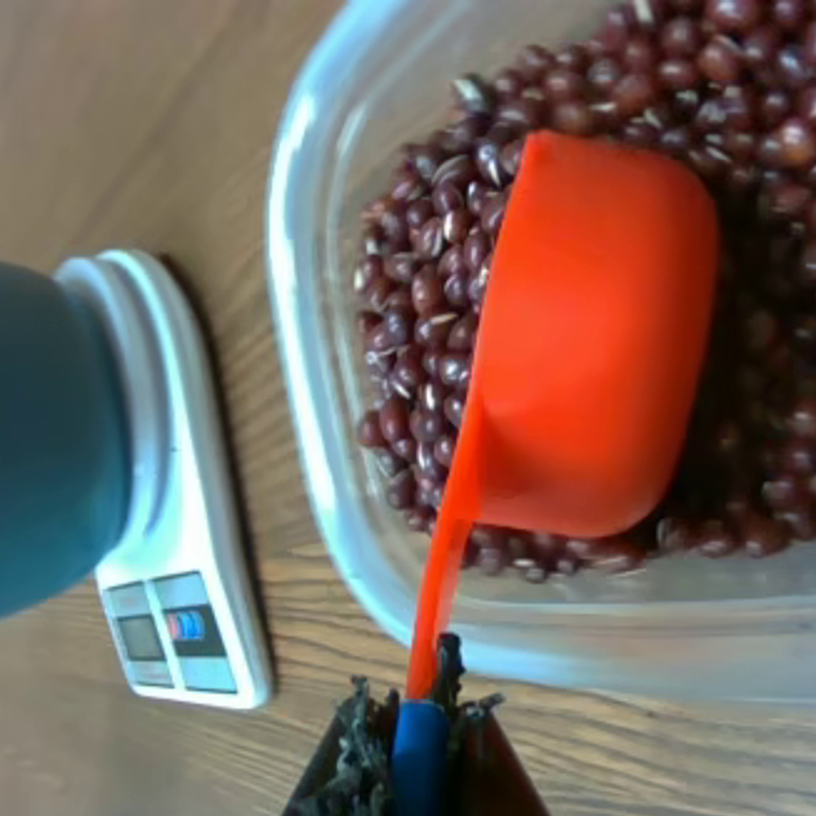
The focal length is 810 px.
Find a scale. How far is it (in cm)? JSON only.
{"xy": [173, 572], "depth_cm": 36.4}
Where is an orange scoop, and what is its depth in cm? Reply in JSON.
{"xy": [605, 263], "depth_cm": 11.2}
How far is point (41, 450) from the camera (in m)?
0.301
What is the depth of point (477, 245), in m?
0.144
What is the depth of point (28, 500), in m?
0.300
